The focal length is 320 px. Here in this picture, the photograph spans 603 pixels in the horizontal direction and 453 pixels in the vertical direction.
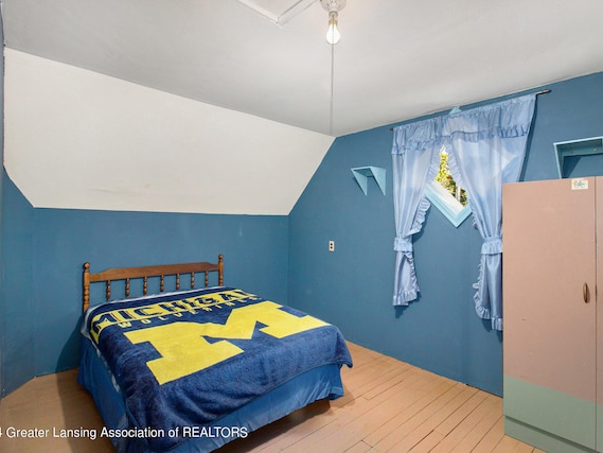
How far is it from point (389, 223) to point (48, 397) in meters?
3.35

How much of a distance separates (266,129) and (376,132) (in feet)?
3.94

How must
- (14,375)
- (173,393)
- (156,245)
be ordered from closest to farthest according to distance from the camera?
(173,393)
(14,375)
(156,245)

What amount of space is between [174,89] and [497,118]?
261 centimetres

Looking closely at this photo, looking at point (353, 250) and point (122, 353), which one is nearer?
point (122, 353)

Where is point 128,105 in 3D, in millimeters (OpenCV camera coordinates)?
(-1362, -955, 2591)

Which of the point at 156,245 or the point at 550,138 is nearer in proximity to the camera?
the point at 550,138

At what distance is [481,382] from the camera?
2.72 meters

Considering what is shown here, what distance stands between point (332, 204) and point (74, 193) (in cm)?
267

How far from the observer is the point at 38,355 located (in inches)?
116

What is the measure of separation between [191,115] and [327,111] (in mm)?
1247

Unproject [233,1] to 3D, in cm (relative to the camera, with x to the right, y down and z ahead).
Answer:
(-32, -105, 152)

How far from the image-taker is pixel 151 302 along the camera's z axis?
318cm

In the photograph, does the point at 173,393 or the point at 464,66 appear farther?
the point at 464,66

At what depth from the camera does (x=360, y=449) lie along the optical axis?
2020mm

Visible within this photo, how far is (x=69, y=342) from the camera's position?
121 inches

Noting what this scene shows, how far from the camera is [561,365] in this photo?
1948 millimetres

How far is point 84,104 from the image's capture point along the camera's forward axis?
244 centimetres

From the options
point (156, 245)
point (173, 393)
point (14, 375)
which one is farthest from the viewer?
point (156, 245)

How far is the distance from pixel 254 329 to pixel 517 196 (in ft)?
6.91

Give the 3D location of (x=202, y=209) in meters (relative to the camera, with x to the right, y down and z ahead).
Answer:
(-1.17, -0.20, 3.89)

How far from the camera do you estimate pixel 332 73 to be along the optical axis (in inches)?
88.7

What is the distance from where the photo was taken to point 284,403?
2198 millimetres
